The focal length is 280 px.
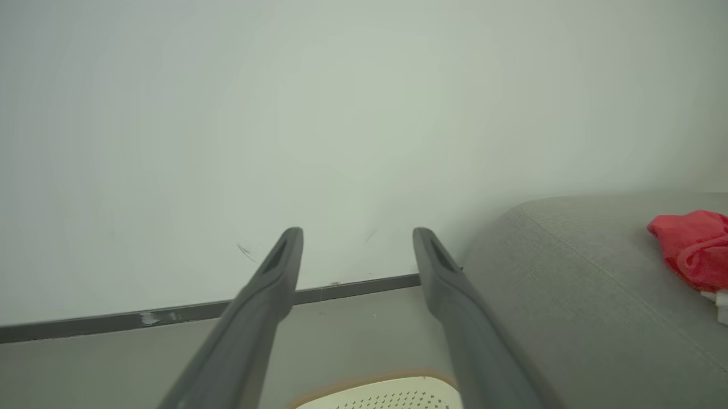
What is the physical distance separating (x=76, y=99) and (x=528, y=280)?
71.3 centimetres

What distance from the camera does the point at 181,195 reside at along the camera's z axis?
0.432 meters

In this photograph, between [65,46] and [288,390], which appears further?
[288,390]

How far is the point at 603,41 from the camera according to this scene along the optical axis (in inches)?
19.89

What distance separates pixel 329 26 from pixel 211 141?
0.770 ft

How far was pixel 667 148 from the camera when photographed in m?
0.772

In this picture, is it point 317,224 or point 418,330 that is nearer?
point 317,224

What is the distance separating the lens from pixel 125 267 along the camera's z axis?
0.468 meters

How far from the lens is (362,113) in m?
0.450

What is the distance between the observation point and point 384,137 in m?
0.485

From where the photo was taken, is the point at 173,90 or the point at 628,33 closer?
the point at 173,90

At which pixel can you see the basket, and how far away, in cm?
(386, 395), 40.4 cm

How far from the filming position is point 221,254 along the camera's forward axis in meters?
0.515

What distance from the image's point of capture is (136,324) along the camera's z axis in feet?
1.753

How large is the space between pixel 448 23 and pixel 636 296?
464 mm

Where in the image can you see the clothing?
(694, 247)

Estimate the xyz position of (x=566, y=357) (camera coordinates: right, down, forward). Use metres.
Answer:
(0.305, 0.244, 0.395)

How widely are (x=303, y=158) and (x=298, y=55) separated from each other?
155 mm

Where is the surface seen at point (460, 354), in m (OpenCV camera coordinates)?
(0.024, 0.040, 0.068)
